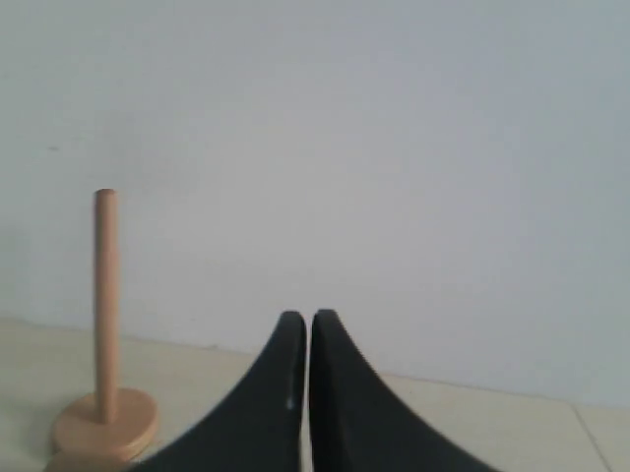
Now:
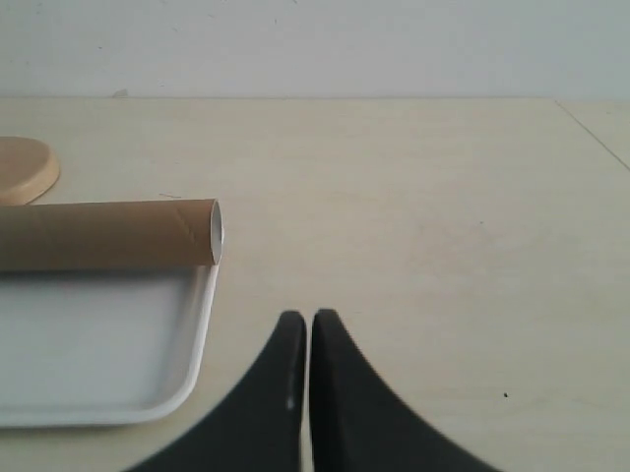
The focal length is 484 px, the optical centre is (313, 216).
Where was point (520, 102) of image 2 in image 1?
[554, 405]
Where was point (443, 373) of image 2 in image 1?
out of view
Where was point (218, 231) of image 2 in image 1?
out of view
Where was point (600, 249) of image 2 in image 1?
out of view
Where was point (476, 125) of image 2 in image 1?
[511, 426]
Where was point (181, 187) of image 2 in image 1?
hidden
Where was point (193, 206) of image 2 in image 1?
out of view
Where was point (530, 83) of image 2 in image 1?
[562, 390]
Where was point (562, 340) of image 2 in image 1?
out of view
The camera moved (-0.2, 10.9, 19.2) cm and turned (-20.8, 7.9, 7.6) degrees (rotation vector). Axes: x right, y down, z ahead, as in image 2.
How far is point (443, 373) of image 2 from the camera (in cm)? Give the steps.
Same point in image 1: out of view, so can't triangulate
Estimated depth ≈ 31.5 cm
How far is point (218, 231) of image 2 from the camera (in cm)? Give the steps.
Same point in image 1: out of view, so can't triangulate
Estimated depth ≈ 37.8 cm
